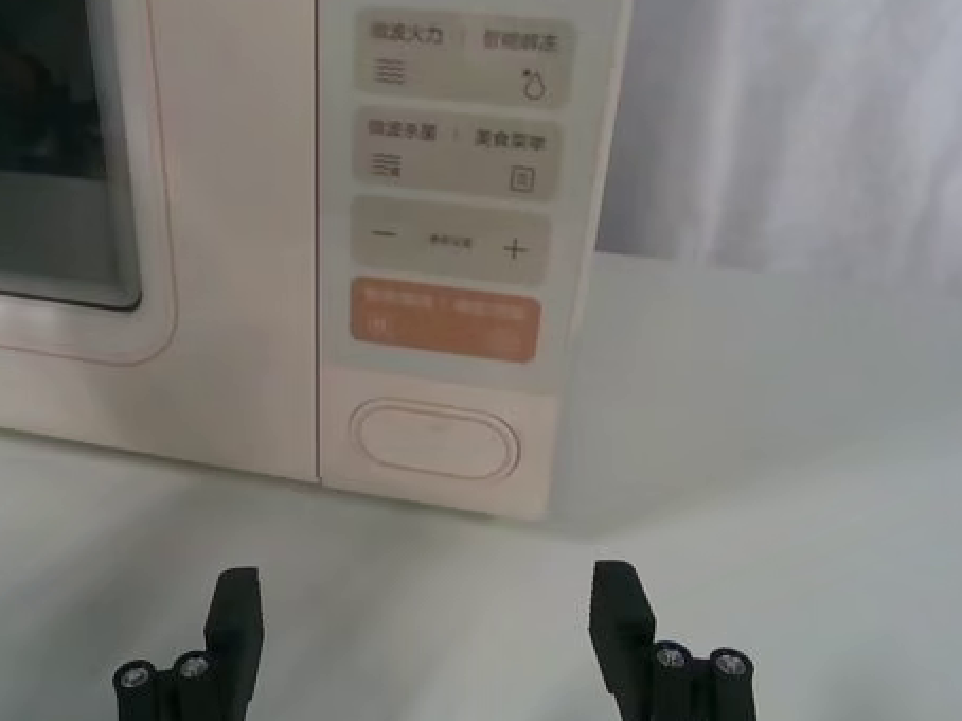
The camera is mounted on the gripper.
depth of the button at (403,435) Roughly 0.281 m.
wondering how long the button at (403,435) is I'd guess 0.056 m.
